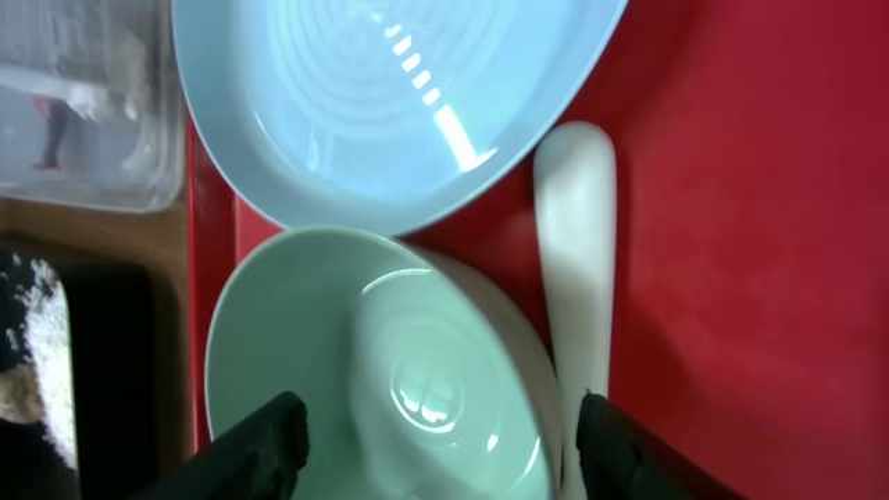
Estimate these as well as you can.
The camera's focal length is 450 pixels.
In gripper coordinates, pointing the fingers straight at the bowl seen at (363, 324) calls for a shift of 2.8 cm left and 2.3 cm down.
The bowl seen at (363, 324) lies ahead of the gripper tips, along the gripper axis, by 6.7 cm.
